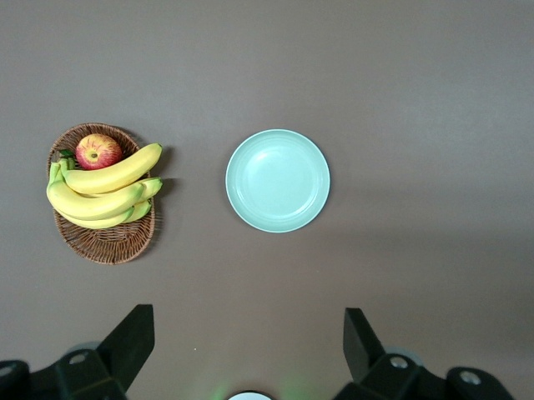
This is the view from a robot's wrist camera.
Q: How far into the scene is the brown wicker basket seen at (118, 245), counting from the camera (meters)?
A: 0.67 meters
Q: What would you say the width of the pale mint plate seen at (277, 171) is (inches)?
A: 8 inches
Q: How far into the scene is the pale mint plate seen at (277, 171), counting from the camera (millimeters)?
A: 634 millimeters
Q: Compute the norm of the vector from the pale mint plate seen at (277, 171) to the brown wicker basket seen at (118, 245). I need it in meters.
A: 0.36 meters
